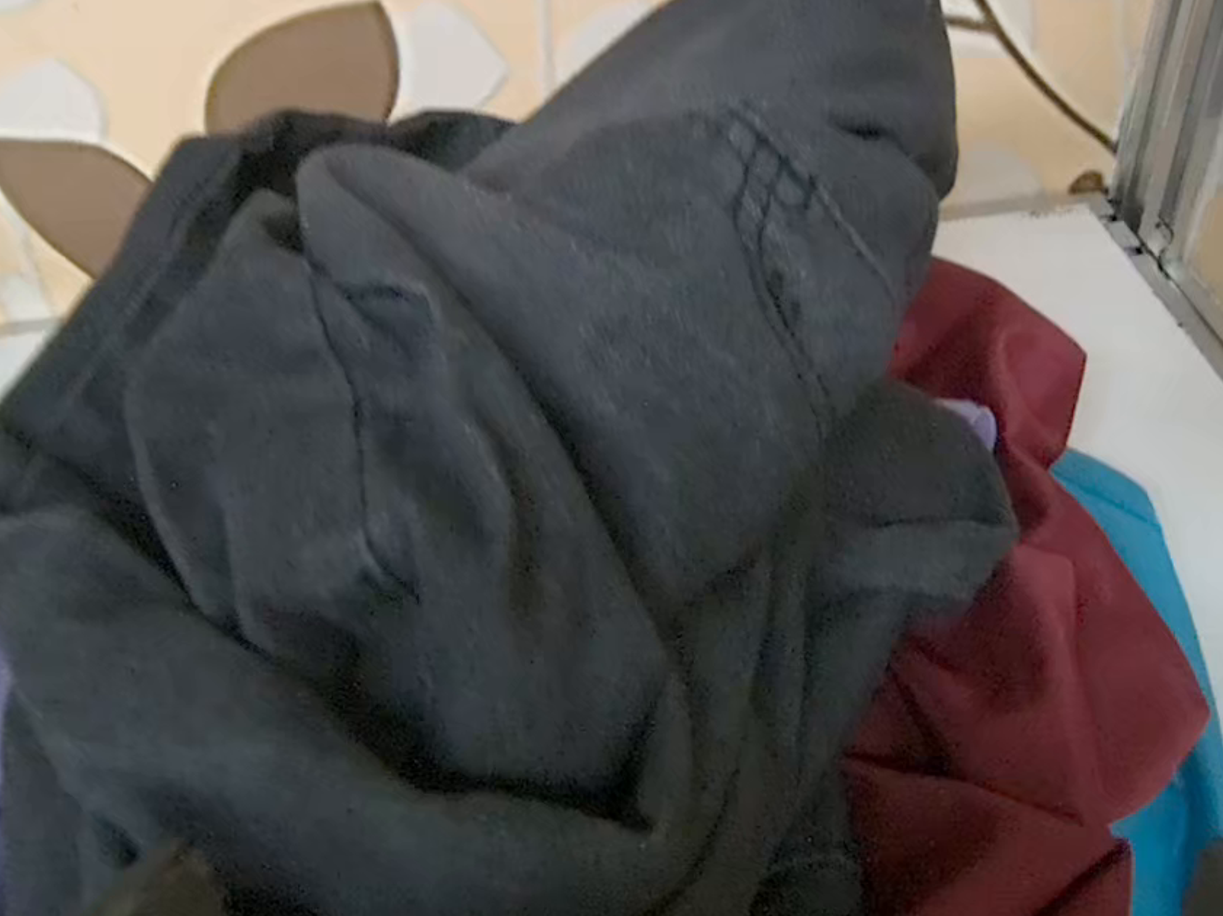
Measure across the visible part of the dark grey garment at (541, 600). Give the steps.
Physical span ≈ 23.7 cm
Edge pixels: (3, 813), (967, 433)
Apparent span = √((967 - 3)² + (813 - 433)²) = 1036 px
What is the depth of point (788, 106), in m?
0.211
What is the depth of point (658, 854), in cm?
14.9
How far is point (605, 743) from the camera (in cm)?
16.2
